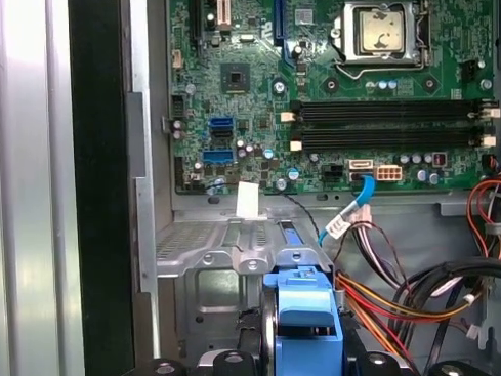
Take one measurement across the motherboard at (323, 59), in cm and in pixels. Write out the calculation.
Real size ≈ 24.2 cm
Endpoints: (171, 59), (493, 59)
Apparent size = 493 − 171 = 322 px
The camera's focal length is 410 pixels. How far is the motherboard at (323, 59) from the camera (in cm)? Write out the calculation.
Distance from the camera = focal length × real size / apparent size = 410 × 24.2 / 322 = 30.8 cm
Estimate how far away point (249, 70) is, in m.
0.30
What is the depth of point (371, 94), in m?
0.30
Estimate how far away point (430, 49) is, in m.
0.30
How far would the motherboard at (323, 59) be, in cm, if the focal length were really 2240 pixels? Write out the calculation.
Distance from the camera = focal length × real size / apparent size = 2240 × 24.2 / 322 = 168.3 cm
